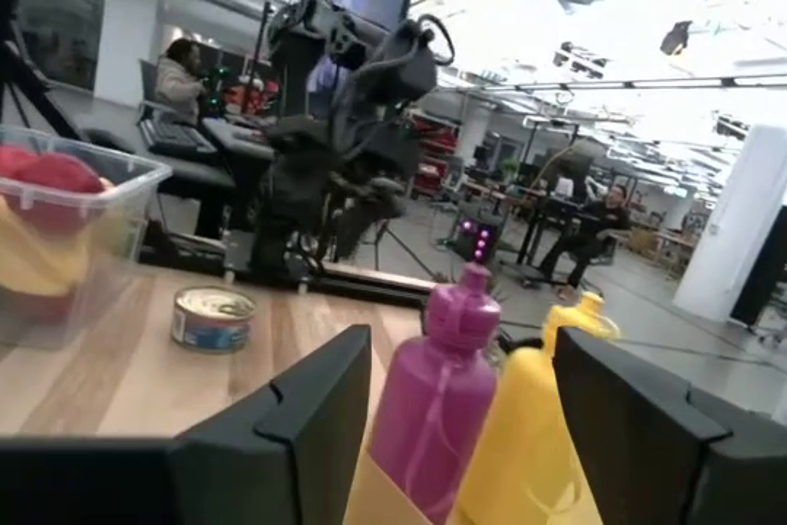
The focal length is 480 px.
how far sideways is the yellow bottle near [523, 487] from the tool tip About 65 millimeters to the right, I think.
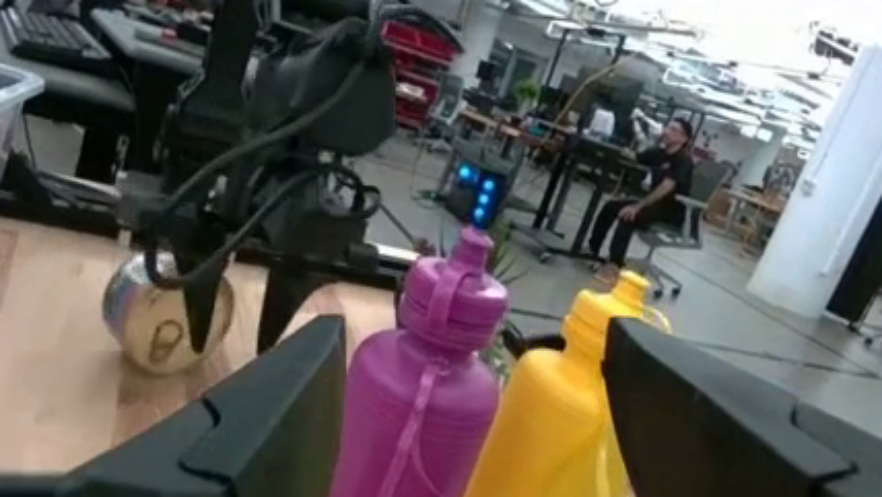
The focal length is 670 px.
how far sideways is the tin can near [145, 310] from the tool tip About 198 millimeters to the left, I think.
